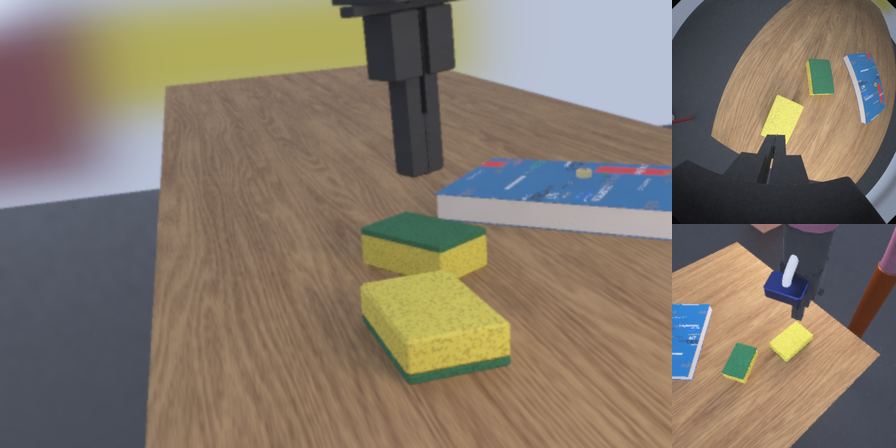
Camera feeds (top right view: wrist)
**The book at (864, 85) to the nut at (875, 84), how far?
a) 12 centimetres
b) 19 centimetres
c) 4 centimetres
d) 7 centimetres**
d)

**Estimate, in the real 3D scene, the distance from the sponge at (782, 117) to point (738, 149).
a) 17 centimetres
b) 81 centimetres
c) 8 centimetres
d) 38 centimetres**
a)

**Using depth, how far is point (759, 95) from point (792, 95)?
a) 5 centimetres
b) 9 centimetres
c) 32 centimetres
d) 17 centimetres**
b)

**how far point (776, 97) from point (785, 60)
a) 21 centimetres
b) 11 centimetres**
b)

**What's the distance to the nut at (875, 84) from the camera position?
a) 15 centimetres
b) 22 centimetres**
b)

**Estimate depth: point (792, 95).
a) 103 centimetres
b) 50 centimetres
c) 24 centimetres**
c)

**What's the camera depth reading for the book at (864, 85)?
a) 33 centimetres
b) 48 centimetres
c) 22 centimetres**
c)

